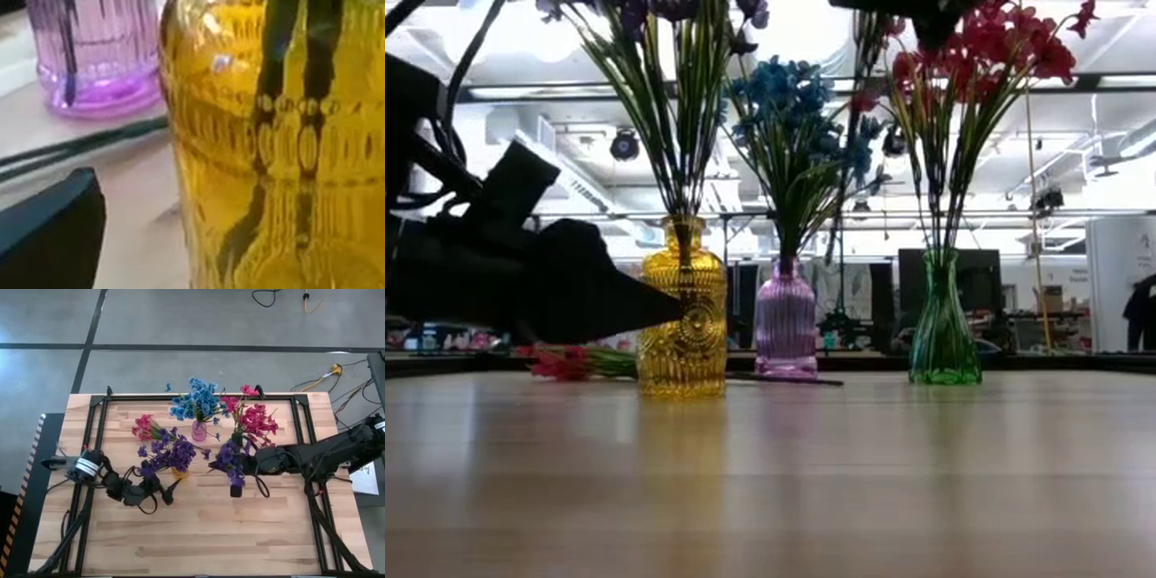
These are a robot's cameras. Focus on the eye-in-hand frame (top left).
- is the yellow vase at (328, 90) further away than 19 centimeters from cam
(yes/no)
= No
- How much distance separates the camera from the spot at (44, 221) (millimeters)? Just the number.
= 85
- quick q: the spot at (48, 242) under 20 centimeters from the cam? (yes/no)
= Yes
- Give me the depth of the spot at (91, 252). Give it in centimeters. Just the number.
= 10.2
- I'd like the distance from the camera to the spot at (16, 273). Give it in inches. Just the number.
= 3.1
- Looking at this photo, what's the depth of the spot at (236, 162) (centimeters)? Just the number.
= 9.9
